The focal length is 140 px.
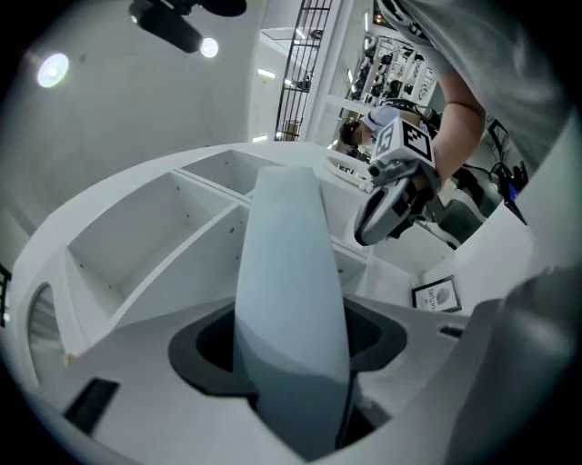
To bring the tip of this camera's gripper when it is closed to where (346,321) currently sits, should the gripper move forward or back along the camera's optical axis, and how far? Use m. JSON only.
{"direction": "back", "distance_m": 0.031}

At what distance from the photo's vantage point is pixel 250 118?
3322 mm

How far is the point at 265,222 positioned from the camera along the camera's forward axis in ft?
0.368

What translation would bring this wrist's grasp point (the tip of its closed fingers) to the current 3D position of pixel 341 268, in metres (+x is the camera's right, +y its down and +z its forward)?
(0.105, 0.032, 0.179)

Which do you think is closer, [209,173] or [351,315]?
[351,315]

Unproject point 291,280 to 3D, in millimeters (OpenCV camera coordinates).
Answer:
(1, 34, 91)

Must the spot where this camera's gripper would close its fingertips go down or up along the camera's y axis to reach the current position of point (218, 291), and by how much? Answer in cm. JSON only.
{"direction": "down", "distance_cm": 13.3}

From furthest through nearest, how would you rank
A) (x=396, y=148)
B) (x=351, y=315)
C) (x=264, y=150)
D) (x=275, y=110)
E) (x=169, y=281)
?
(x=275, y=110)
(x=264, y=150)
(x=169, y=281)
(x=396, y=148)
(x=351, y=315)

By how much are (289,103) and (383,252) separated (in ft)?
15.654

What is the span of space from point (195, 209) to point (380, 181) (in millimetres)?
519

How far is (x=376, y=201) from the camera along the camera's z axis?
0.202 meters

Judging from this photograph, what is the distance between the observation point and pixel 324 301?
0.083 meters

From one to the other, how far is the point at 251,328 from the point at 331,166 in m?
1.404

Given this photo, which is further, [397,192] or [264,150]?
[264,150]

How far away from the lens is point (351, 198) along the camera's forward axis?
1.541ft

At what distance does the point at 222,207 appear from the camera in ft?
1.086

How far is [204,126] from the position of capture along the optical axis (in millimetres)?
3025

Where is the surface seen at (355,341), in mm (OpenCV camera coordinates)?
(41, 71, 68)

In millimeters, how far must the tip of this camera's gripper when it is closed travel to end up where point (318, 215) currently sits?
69

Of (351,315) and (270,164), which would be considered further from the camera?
(270,164)

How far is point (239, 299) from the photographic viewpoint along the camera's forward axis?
3.20 inches

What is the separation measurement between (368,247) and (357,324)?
261 millimetres

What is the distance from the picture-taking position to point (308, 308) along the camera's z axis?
80mm

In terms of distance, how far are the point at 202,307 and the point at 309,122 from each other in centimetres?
450.1

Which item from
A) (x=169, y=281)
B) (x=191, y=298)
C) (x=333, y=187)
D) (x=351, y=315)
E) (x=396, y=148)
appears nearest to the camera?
(x=351, y=315)

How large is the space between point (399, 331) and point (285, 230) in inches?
3.80

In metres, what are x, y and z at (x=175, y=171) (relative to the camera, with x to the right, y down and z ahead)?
(-0.382, -0.197, 0.353)
